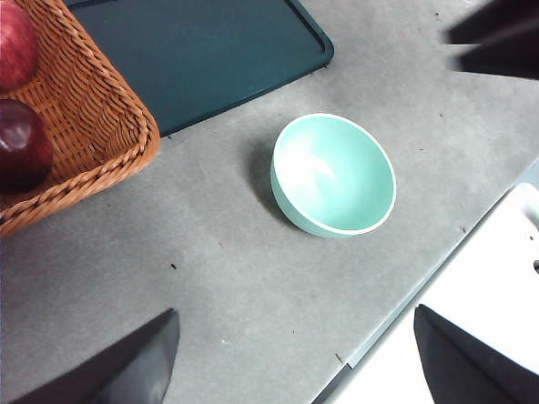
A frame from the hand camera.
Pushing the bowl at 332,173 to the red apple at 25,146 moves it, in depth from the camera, closer
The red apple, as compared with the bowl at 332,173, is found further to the left in the image.
